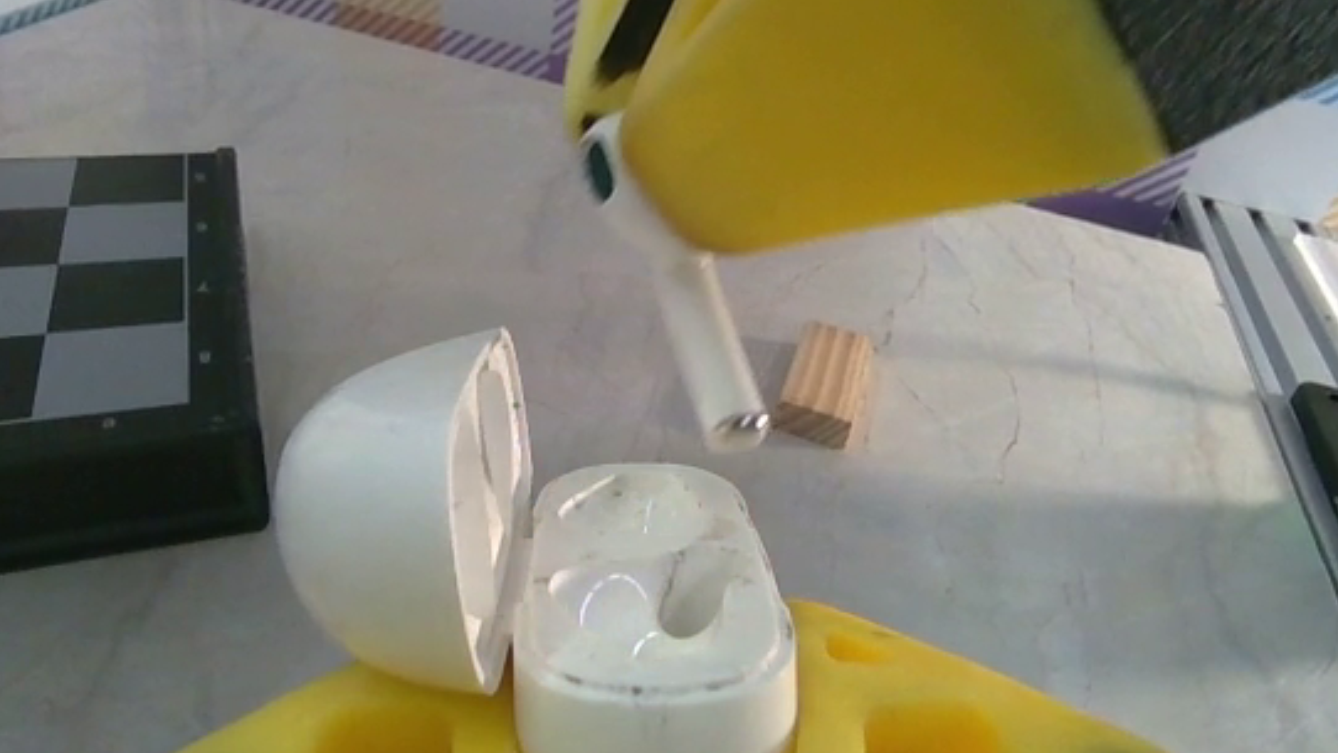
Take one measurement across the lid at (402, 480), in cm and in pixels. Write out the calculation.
Actual span ≈ 2.3 cm
Endpoints: (402, 356), (402, 675)
Span in pixels = 675 - 356 = 319 px
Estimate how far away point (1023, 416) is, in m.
0.406
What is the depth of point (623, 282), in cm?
44.6
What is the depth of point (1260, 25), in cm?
7.0
